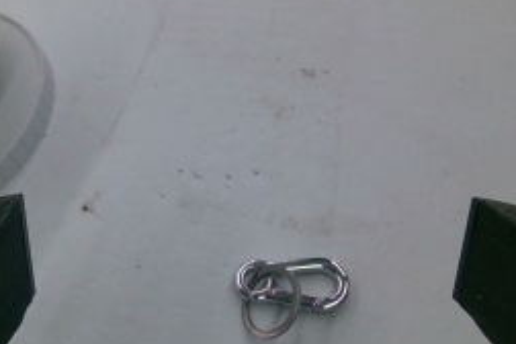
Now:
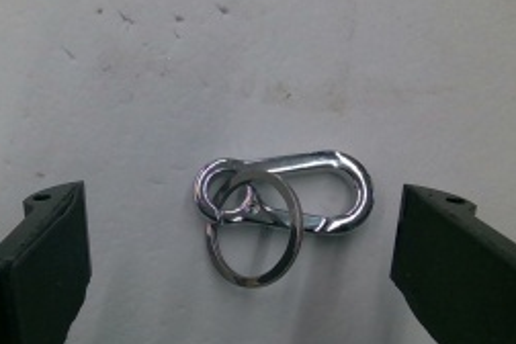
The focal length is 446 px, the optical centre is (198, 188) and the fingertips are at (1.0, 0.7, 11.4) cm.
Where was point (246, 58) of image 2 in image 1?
[270, 201]
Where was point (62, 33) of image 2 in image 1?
[157, 183]
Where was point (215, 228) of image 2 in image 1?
[248, 303]
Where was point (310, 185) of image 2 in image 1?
[308, 279]
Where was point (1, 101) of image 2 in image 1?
[117, 221]
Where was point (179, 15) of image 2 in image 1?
[229, 175]
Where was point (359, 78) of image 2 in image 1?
[340, 215]
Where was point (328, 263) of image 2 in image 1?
[321, 330]
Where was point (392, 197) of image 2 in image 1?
[363, 289]
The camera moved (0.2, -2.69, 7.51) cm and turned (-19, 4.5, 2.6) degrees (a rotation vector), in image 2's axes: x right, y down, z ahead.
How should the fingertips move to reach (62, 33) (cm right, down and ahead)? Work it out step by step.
Same point in image 1: (157, 183)
Lens distortion: small
Corrected for the turn = (157, 183) rotated by (19, -4.5, -2.6) degrees = (114, 31)
Shift in x = 114 - 62 = 52 px
Pixels from centre = 114 - 198 = -84 px
Depth = (focal length × move right - pixels from centre × move ahead) / shift = (446 × 0.2 - (-84) × 7.51) / 52 = (89.2 - (-630.84)) / 52 = 720.04 / 52 = 13.8 cm
Right of the camera = (x - centre x) × depth / focal length = (62 - 198) × 13.8 / 446 = -4.2 cm
Down from the camera = (y - centre y) × depth / focal length = (33 - 188) × 13.8 / 446 = -4.8 cm
From the fingertips = (right, down, depth) - fingertips = (-4.2, -4.8, 13.8) - (1.0, 0.7, 11.4) = (-5.2, -5.5, 2.4) cm
Would closing now pinch that exact spot? no
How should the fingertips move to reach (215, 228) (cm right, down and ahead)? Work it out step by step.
Same point in image 1: (248, 303)
Lens distortion: small
Corrected for the turn = (248, 303) rotated by (19, -4.5, -2.6) degrees = (213, 151)
Shift in y = 151 - 228 = -77 px
Pixels from centre = 151 - 188 = -37 px
Depth = (focal length × move down - pixels from centre × move ahead) / shift = (446 × (-2.69) - (-37) × 7.51) / (-77) = (-1199.74 - (-277.87)) / (-77) = -921.87 / (-77) = 12.0 cm
Right of the camera = (x - centre x) × depth / focal length = (215 - 198) × 12.0 / 446 = 0.5 cm
Down from the camera = (y - centre y) × depth / focal length = (228 - 188) × 12.0 / 446 = 1.1 cm
From the fingertips = (right, down, depth) - fingertips = (0.5, 1.1, 12.0) - (1.0, 0.7, 11.4) = (-0.5, 0.4, 0.6) cm
Would closing now pinch that exact spot? maybe
